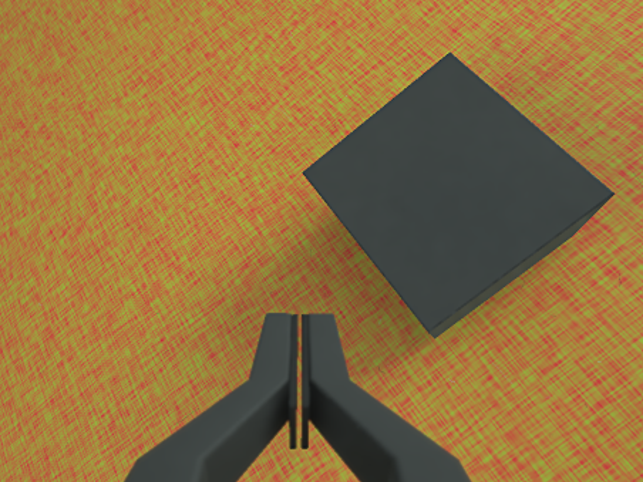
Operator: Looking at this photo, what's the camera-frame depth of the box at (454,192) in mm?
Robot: The box at (454,192) sits about 180 mm away.
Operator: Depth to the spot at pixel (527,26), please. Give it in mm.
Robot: It's roughly 257 mm from the lens.
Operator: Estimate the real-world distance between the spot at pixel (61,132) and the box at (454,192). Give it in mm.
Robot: That's roughly 320 mm.
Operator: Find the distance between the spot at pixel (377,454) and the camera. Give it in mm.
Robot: Roughly 79 mm.
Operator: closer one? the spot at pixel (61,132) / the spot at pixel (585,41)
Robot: Should be the spot at pixel (585,41).
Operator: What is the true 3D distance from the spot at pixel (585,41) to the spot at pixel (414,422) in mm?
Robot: Roughly 227 mm.
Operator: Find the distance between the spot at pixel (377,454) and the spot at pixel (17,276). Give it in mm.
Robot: Approximately 342 mm.
